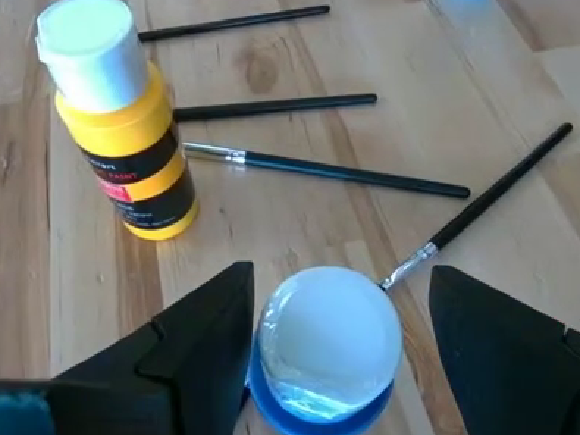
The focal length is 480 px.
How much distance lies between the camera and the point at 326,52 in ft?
0.863

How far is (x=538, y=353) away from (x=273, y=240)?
0.482 feet

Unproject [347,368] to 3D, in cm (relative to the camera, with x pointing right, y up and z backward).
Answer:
(1.0, -2.6, -8.3)

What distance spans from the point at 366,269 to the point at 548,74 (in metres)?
0.159

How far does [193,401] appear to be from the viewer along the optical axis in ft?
0.215

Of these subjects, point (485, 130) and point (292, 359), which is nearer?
point (292, 359)

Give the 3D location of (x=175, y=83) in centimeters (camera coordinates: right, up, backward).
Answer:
(-6.0, 7.1, -25.1)

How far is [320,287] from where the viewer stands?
8.9 cm

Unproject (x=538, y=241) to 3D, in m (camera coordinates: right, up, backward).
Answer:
(0.109, -0.011, -0.206)

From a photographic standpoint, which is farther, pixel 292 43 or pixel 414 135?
pixel 292 43

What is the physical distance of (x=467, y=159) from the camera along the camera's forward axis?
0.747ft

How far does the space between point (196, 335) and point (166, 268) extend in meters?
0.134

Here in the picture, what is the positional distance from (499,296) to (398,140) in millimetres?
157

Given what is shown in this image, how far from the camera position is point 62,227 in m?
0.209

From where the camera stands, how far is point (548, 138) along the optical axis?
230 mm

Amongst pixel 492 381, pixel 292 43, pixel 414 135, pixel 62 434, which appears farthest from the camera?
pixel 292 43

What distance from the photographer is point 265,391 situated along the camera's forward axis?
103 millimetres

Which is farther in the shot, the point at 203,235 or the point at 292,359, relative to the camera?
the point at 203,235

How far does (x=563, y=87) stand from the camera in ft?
0.822

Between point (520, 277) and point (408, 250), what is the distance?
0.048m

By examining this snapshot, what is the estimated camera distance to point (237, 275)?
9.7cm

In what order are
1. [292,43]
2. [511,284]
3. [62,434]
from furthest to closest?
[292,43], [511,284], [62,434]

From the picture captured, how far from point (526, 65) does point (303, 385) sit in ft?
0.808
